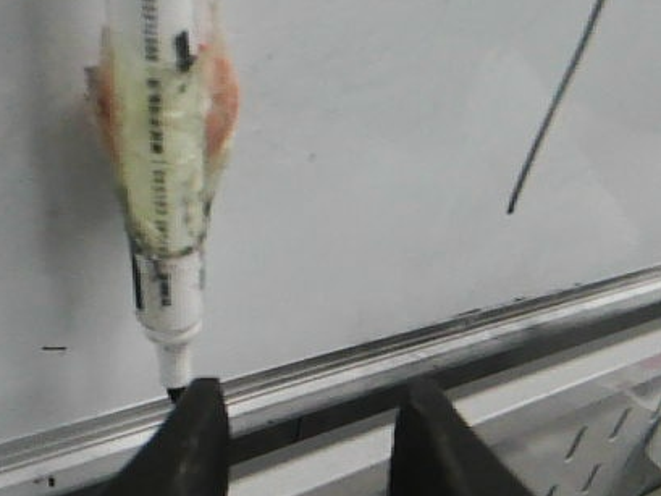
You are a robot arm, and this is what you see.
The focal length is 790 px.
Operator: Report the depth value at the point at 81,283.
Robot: about 17.9 cm
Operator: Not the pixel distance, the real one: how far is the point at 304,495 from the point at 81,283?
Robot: about 13.0 cm
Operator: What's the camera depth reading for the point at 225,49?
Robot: about 16.8 cm
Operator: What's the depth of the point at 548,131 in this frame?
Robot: about 25.2 cm
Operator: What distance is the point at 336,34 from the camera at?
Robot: about 18.3 cm
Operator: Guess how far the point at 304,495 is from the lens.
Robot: about 27.4 cm
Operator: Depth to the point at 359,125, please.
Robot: about 20.2 cm
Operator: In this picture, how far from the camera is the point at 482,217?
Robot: about 25.6 cm
